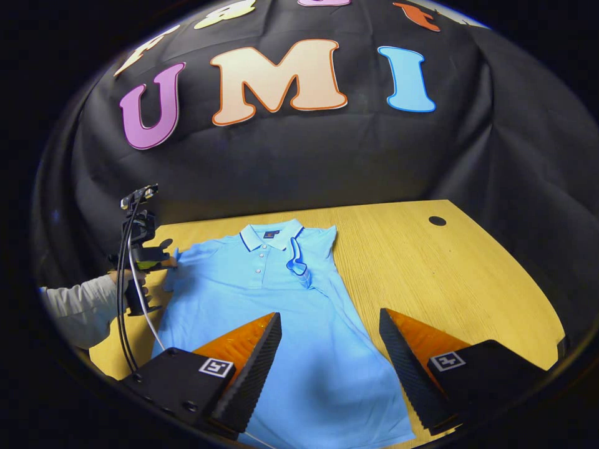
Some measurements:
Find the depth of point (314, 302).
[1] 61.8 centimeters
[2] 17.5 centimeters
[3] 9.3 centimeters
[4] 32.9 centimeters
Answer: 4
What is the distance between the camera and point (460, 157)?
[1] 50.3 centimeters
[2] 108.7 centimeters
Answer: 1
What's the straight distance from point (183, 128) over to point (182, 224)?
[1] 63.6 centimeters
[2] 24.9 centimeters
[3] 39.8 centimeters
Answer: 3
